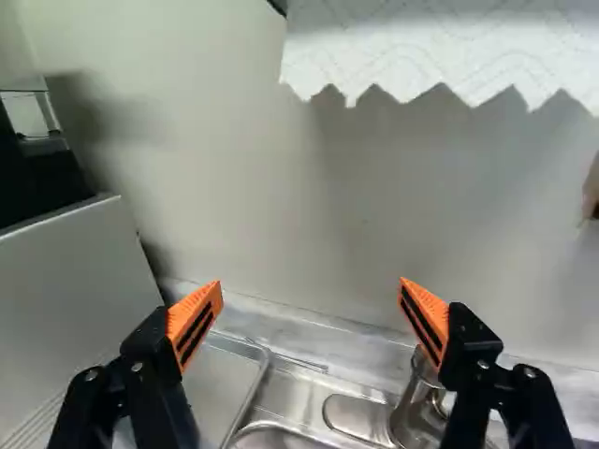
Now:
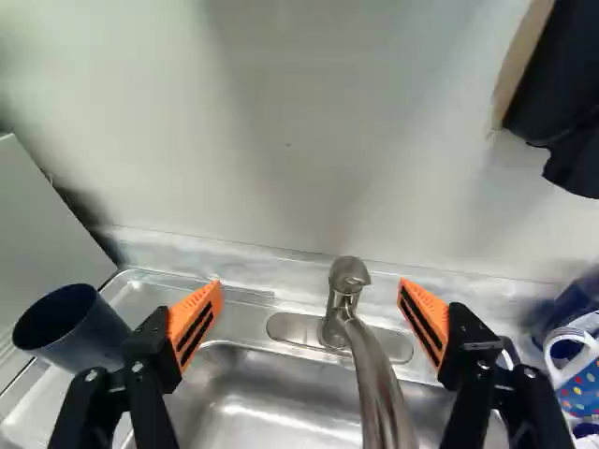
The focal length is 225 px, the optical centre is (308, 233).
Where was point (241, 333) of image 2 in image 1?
[291, 414]
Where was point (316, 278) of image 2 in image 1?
[381, 356]
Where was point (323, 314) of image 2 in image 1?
[390, 403]
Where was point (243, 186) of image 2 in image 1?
[315, 254]
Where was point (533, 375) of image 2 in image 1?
on the gripper
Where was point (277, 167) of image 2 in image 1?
[353, 239]
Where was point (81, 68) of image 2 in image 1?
[194, 149]
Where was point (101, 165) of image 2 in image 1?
[184, 225]
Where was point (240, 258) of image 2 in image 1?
[296, 325]
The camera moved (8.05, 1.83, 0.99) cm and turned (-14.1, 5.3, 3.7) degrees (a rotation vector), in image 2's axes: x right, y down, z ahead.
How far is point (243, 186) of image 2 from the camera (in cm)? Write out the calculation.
Match in image 1: (315, 254)
Lens distortion: small
With the camera's turn undone = (315, 254) rotated by (14.1, -5.3, -3.7) degrees = (294, 198)
Disparity in x = 294 − 243 = 51 px
Pixels from centre = 294 − 308 = -14 px
Depth = (focal length × move right − pixels from centre × move ahead) / disparity = (225 × 8.05 − (-14) × 0.99) / 51 = (1811.25 − (-13.86)) / 51 = 1825.11 / 51 = 35.8 cm
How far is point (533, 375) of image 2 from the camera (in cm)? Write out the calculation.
Match in image 1: it moves with the camera, so can't triangulate
Depth ≈ 9.7 cm
